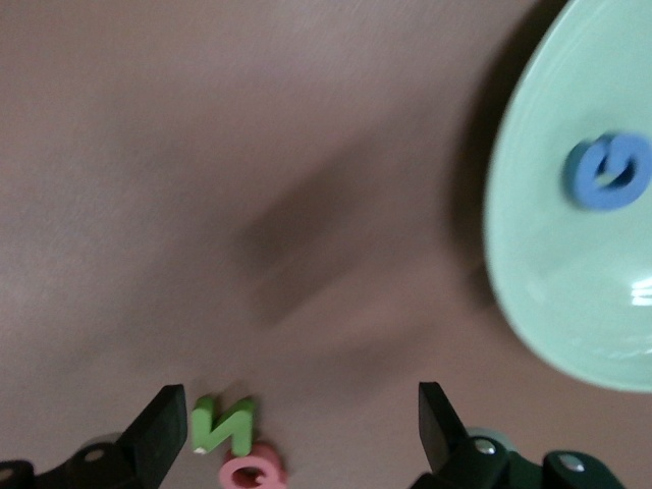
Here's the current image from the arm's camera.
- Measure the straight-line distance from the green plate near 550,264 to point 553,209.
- about 1.0 in
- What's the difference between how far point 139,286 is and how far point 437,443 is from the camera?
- about 2.0 in
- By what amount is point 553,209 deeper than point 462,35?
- about 0.9 in
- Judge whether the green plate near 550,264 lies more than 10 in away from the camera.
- no
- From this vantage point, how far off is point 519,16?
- about 5.5 in
